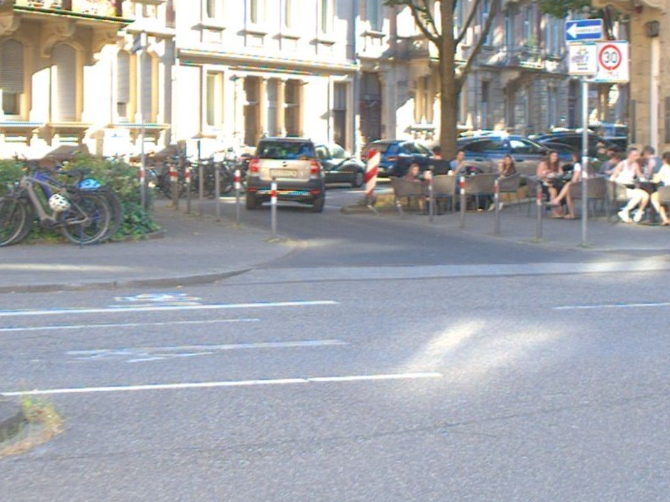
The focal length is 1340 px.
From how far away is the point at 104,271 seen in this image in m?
16.2

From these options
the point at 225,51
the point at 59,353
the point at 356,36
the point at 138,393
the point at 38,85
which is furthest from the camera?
the point at 356,36

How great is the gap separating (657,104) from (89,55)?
15.8 meters

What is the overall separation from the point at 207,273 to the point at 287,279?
3.29 ft

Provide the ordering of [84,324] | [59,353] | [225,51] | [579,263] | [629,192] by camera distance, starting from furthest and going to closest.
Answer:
[225,51]
[629,192]
[579,263]
[84,324]
[59,353]

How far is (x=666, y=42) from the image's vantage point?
28289 millimetres

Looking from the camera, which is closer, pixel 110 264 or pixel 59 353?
pixel 59 353

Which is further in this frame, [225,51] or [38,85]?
[225,51]

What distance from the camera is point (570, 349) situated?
10.2 m

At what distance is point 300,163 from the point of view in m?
30.3

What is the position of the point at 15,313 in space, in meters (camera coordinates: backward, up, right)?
(-12.48, -0.57, -3.01)

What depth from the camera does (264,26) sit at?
45.8m

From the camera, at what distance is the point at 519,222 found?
82.7ft

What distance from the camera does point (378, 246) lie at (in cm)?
2019

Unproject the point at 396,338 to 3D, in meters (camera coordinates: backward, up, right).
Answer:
(-10.70, -0.66, 0.47)

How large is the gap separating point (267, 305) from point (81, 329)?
2.65 metres

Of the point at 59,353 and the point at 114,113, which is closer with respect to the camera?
the point at 59,353

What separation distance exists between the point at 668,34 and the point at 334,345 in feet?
67.7

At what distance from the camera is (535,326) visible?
1161 cm

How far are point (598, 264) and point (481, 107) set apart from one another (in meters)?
45.7

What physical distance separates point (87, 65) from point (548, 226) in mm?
17607

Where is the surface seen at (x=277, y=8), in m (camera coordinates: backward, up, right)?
(-46.43, 8.06, -1.98)

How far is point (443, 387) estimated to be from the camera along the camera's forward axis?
8.39 meters
